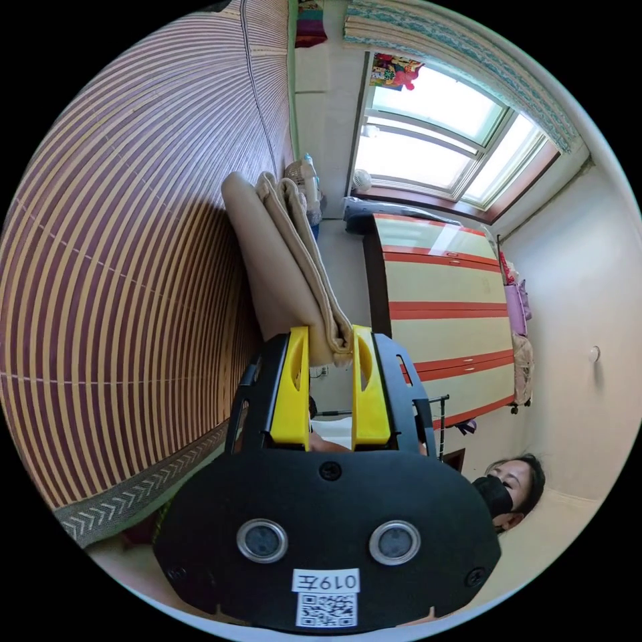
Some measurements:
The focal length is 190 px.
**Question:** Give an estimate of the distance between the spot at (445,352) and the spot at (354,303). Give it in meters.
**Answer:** 1.34

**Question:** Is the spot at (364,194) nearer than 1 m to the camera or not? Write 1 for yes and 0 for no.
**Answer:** 0

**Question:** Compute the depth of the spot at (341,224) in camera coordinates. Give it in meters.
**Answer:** 2.73

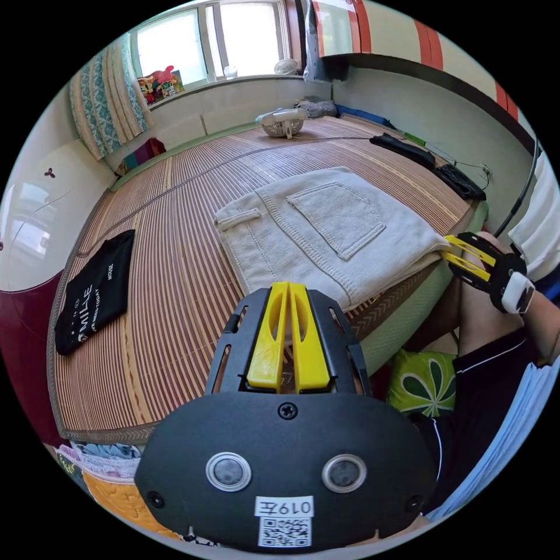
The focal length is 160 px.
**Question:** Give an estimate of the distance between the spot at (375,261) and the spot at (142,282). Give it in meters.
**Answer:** 0.57

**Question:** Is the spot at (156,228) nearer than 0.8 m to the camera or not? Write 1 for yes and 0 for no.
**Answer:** 1

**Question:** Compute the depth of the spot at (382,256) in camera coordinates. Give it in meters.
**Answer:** 0.28

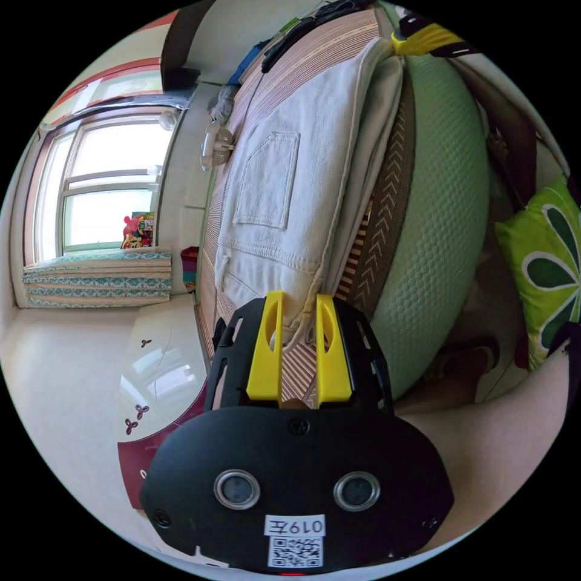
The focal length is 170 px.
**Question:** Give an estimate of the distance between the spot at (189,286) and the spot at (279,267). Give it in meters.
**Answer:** 2.33

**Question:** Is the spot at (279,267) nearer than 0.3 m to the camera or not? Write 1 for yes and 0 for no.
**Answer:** 1

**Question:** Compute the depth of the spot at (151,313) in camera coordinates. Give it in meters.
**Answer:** 1.61

